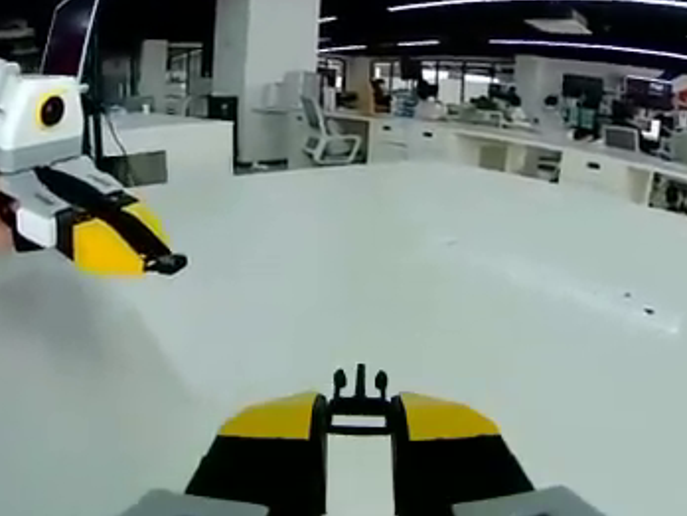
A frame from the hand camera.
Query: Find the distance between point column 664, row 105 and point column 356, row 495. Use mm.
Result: 5375 mm
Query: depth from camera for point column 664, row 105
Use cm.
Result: 356.7 cm
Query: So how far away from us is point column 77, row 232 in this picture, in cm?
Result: 21.7 cm
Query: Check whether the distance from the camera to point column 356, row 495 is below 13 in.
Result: yes
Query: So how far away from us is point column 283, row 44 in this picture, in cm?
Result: 460.4 cm
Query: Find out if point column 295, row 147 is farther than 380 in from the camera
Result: no
